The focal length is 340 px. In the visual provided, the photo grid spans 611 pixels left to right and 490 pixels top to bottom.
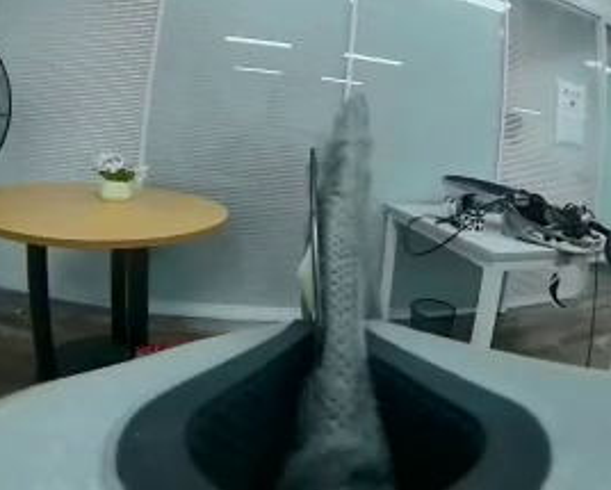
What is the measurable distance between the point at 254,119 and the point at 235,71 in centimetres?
28.4

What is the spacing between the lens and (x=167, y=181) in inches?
70.45

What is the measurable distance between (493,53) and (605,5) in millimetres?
1534

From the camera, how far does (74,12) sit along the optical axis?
142.6cm

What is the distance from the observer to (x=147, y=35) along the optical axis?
1533 mm

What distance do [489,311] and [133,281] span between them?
125.3 cm

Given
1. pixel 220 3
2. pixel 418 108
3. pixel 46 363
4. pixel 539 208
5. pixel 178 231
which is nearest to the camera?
pixel 178 231

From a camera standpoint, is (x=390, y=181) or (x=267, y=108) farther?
(x=390, y=181)

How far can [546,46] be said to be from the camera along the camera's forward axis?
1.892m

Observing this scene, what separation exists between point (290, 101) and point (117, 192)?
1017mm

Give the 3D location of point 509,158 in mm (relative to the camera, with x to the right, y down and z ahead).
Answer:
(1394, -534, 2066)

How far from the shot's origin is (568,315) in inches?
87.05

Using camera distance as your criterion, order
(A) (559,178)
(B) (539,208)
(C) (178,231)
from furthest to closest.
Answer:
(A) (559,178)
(B) (539,208)
(C) (178,231)

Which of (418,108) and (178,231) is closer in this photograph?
(178,231)

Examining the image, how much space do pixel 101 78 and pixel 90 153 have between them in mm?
418

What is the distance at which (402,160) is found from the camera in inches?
76.80

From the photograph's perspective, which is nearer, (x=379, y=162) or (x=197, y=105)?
(x=197, y=105)

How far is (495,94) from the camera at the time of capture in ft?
6.321

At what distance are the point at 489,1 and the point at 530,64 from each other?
550 mm

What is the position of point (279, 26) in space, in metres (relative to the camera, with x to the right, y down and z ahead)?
(-0.157, -1.189, 1.623)

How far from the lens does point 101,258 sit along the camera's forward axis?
1.842 metres

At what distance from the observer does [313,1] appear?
5.261 ft

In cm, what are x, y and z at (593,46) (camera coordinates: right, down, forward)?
(240.0, -148.2, 196.1)
